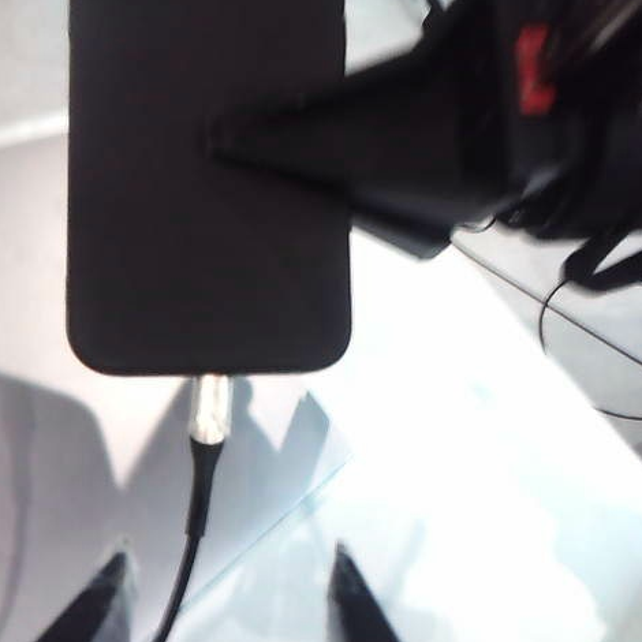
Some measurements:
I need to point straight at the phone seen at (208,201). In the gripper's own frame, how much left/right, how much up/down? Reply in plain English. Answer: To line the gripper up with the phone seen at (208,201) in its own frame, it should move 14 mm left and 27 mm up.
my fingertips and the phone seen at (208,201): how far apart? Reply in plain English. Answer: The phone seen at (208,201) sits 102 mm from the gripper's fingertips.
